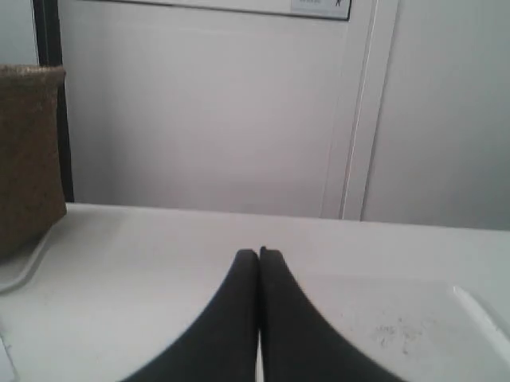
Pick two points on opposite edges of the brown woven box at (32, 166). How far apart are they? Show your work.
Actual span ≈ 25.3 cm
Edge pixels: (32, 66), (32, 239)
Apparent span = 239 − 66 = 173 px
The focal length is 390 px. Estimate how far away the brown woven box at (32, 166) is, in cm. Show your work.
Depth = focal length × actual span / apparent span = 390 × 25.3 / 173 = 57.0 cm
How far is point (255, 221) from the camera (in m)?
0.74
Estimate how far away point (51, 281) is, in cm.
52.3
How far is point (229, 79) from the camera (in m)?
0.98
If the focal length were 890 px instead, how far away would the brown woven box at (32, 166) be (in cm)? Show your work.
Depth = focal length × actual span / apparent span = 890 × 25.3 / 173 = 130.2 cm
